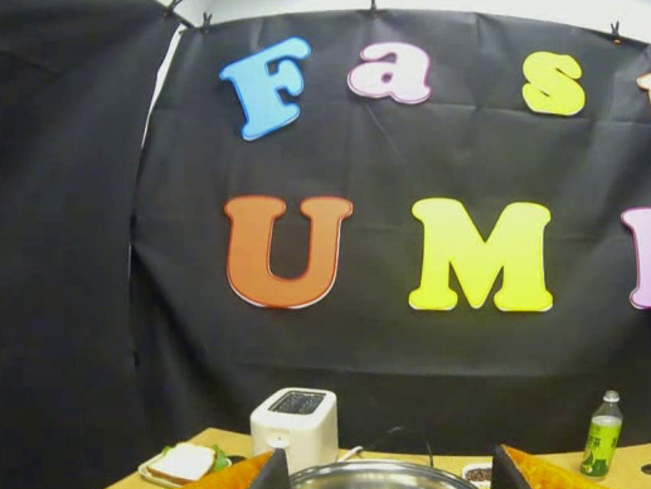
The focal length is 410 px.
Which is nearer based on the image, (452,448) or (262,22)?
(452,448)

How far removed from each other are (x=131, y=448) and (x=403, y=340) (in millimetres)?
765

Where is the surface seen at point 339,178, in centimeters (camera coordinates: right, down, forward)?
(3.0, -18.4, 97.6)

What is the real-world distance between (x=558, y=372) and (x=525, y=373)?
0.264ft

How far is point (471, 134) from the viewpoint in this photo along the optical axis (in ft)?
3.065

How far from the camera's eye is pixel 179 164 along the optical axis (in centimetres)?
104.1

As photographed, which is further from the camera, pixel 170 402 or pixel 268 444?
pixel 170 402

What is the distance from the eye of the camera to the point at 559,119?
881 millimetres

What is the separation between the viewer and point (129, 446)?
814 mm

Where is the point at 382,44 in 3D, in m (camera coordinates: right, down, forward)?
(0.133, -0.663, 1.034)

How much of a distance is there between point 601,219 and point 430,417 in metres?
0.682

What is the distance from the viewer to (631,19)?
2.971ft

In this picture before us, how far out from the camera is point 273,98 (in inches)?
41.42

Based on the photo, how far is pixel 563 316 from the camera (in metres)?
0.786

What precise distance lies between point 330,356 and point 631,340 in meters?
0.720

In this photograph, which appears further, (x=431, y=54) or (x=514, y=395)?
(x=431, y=54)

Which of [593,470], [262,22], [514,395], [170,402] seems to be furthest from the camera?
[262,22]

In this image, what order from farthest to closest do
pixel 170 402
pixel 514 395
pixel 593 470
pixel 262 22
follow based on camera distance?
pixel 262 22 > pixel 170 402 > pixel 514 395 > pixel 593 470

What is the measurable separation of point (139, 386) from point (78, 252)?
404 mm

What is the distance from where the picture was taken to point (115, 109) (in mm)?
950

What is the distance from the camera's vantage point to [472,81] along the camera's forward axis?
960mm

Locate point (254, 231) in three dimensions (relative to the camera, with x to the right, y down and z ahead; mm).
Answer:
(-171, -38, 964)

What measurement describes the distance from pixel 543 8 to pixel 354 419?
1542mm
